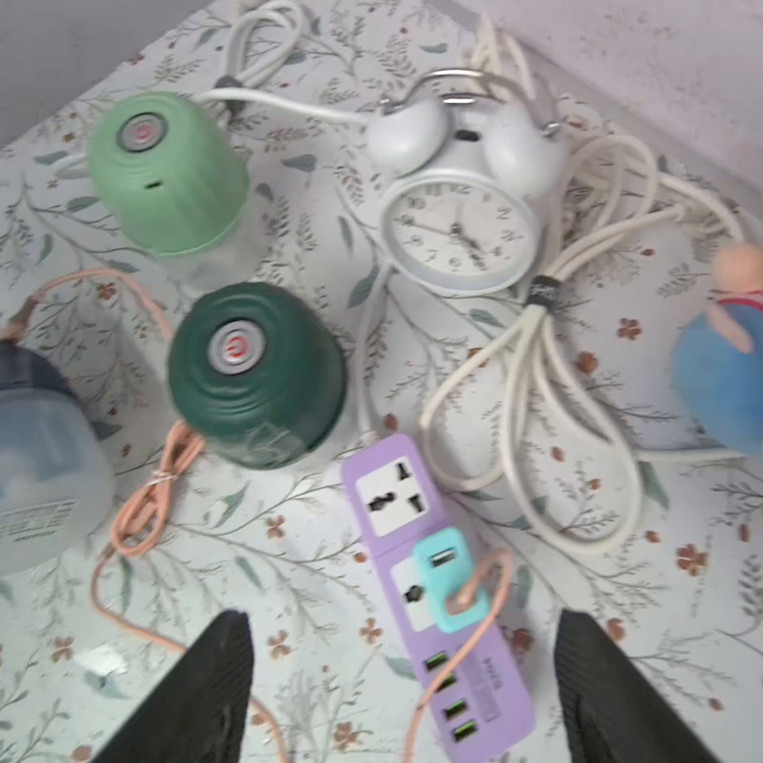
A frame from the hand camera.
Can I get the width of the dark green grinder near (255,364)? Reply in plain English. The dark green grinder near (255,364): about 3.0 in.
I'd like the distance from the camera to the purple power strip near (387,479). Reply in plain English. Looks like 11.4 in.
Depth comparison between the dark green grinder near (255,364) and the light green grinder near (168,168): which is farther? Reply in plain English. The light green grinder is further.
